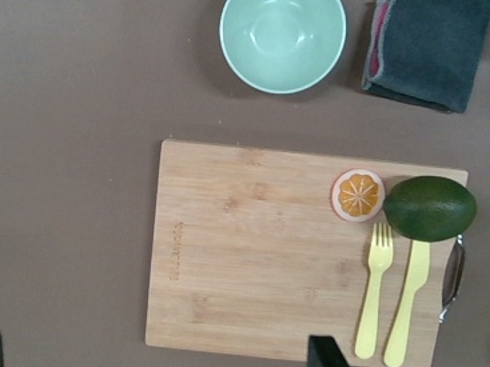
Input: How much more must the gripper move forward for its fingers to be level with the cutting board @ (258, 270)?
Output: approximately 39.7 centimetres
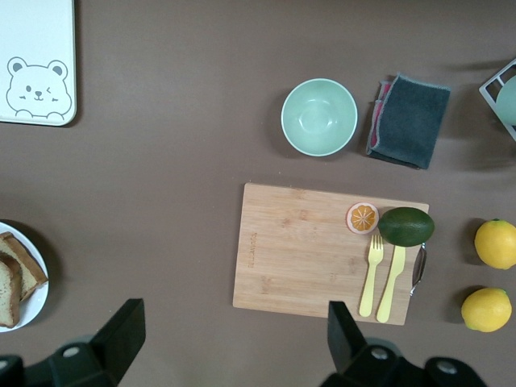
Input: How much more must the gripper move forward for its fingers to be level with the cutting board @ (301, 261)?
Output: approximately 39.7 centimetres
